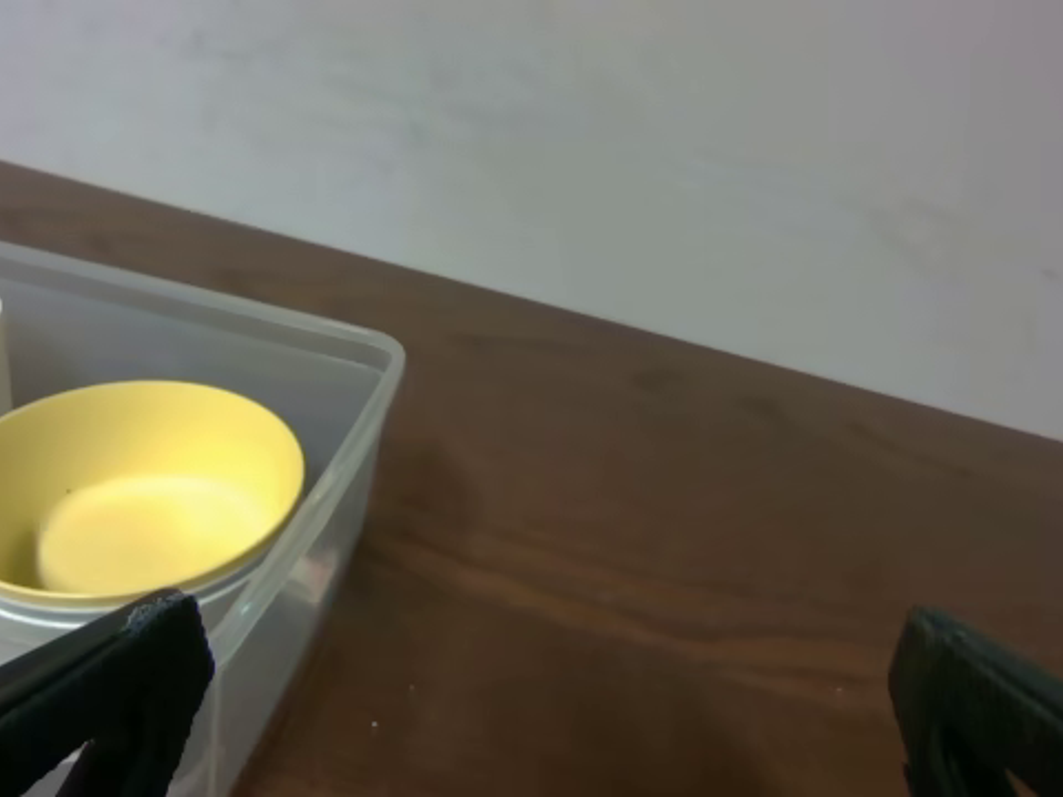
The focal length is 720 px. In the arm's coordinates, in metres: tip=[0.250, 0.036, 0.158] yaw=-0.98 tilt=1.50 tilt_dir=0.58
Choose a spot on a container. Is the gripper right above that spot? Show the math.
Container: at (109, 324)
Going straight down, the gripper lands: below the image
Gap right in the image: about -0.182 m
Gap up in the image: about 0.224 m
Image right, in the arm's axes = (cos(yaw), sin(yaw)) = (cos(-0.98), sin(-0.98)) = (0.557, -0.830)
Image up, in the arm's axes = (-sin(yaw), cos(yaw)) = (0.830, 0.557)
Move = gap right * image right + gap up * image up = -0.182 * (0.557, -0.830) + 0.224 * (0.830, 0.557) = (0.085, 0.276) m
Goal = tip + move = (0.250, 0.036) + (0.085, 0.276) = (0.335, 0.312) m
Distance to move = sqrt(0.085^2 + 0.276^2) = 0.289 m
Lined up (within 0.02 m)? 0.289 >= 0.02, so no
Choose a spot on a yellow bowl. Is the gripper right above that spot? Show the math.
Yellow bowl: at (118, 490)
Going straight down, the gripper lands: below the image
Gap right in the image: about -0.153 m
Gap up in the image: about 0.164 m
Image right, in the arm's axes = (cos(yaw), sin(yaw)) = (cos(-0.98), sin(-0.98)) = (0.557, -0.830)
Image up, in the arm's axes = (-sin(yaw), cos(yaw)) = (0.830, 0.557)
Move = gap right * image right + gap up * image up = -0.153 * (0.557, -0.830) + 0.164 * (0.830, 0.557) = (0.051, 0.218) m
Goal = tip + move = (0.250, 0.036) + (0.051, 0.218) = (0.301, 0.254) m
Distance to move = sqrt(0.051^2 + 0.218^2) = 0.224 m
Lined up (within 0.02 m)? 0.224 >= 0.02, so no
